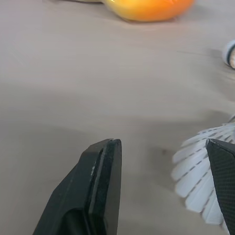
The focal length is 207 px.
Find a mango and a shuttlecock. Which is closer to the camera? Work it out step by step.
Mango: pixel (148, 8), depth ≈ 24.4 cm
Shuttlecock: pixel (194, 171), depth ≈ 12.3 cm
Depths: 12.3 < 24.4
Closer to the camera: shuttlecock
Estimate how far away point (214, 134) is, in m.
0.137
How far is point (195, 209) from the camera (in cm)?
10.4
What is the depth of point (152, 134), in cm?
13.4
